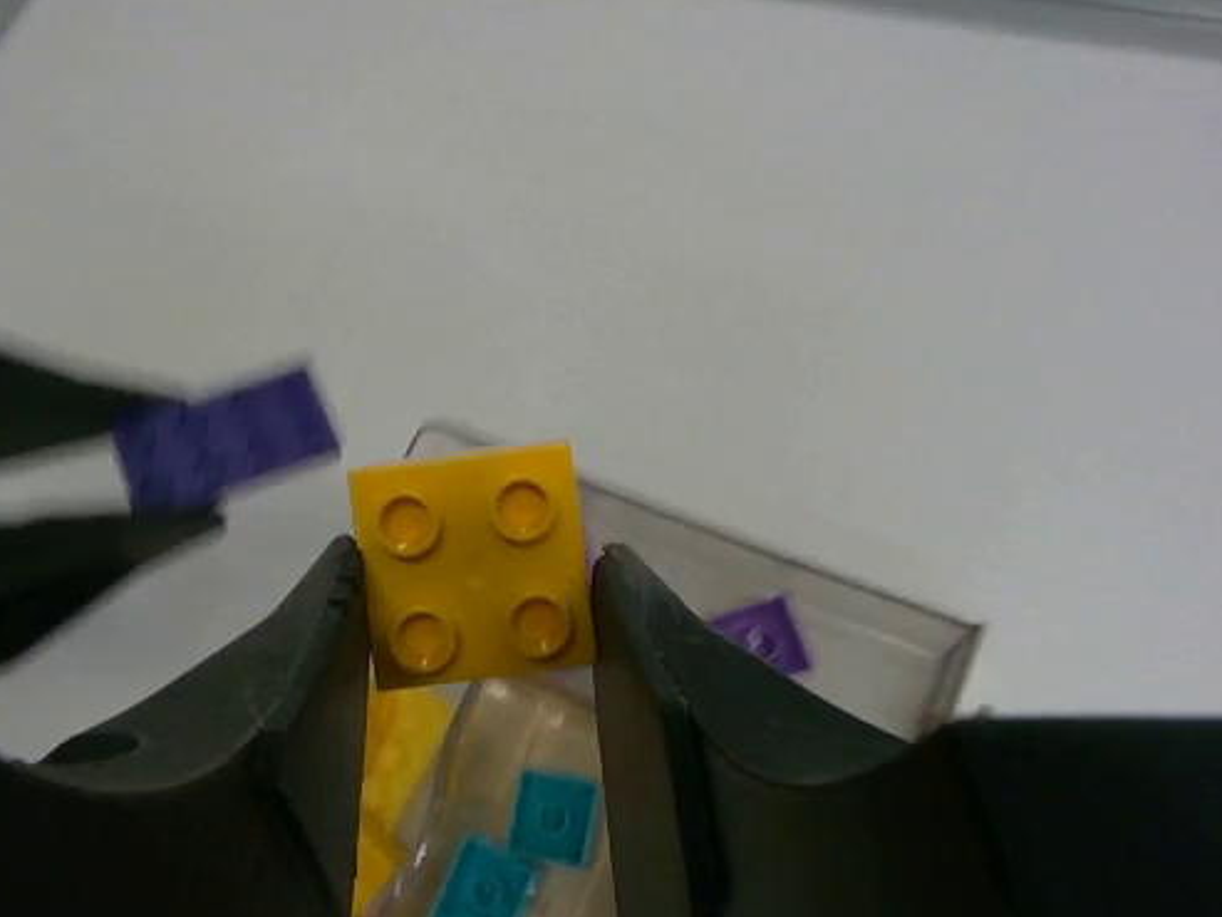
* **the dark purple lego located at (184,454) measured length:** 6.2 cm.
